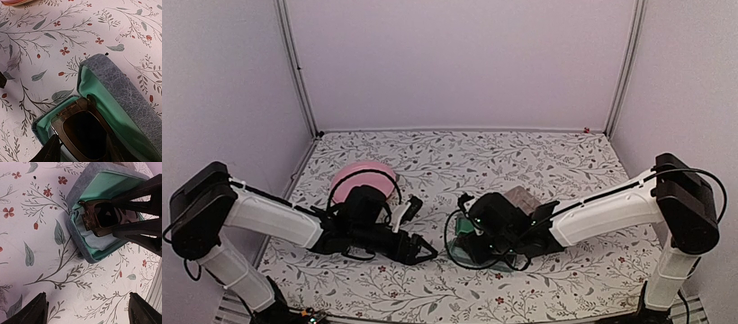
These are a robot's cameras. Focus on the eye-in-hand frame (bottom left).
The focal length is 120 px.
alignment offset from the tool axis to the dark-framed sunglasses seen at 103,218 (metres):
0.02 to the right; 0.04 up
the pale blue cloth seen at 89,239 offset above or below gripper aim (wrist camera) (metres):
0.02 up
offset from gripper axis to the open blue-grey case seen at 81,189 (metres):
0.01 to the left; 0.08 up
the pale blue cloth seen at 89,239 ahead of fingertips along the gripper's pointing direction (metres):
0.07
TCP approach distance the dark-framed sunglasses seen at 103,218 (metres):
0.09
